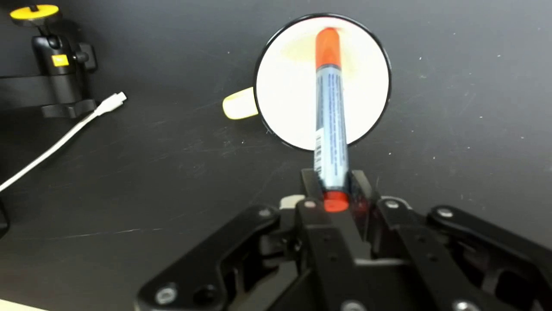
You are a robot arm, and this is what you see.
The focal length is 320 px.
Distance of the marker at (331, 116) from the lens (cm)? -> 18.2 centimetres
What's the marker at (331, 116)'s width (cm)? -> 1.7 centimetres
